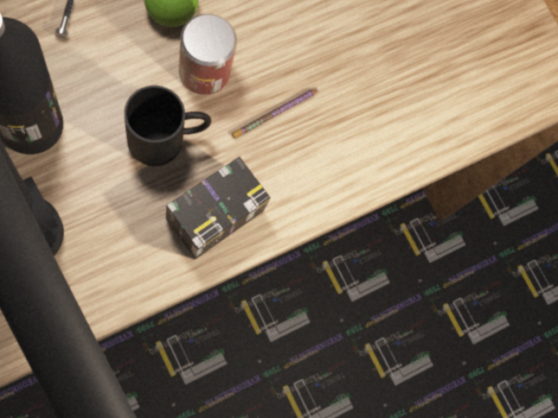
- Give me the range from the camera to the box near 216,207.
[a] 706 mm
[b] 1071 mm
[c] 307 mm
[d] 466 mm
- [b] 1071 mm
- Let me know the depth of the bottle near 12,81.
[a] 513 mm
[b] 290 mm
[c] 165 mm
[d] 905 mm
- [d] 905 mm
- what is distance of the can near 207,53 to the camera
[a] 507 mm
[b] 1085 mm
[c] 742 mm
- [b] 1085 mm
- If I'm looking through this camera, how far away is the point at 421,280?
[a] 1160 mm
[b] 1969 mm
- [b] 1969 mm
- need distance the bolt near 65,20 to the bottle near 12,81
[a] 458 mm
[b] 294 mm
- [b] 294 mm
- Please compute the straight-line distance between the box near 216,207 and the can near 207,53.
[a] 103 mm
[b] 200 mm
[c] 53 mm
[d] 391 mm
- [b] 200 mm
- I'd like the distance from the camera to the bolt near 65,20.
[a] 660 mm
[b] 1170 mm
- [b] 1170 mm
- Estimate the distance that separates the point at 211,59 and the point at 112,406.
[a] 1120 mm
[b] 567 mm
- [b] 567 mm
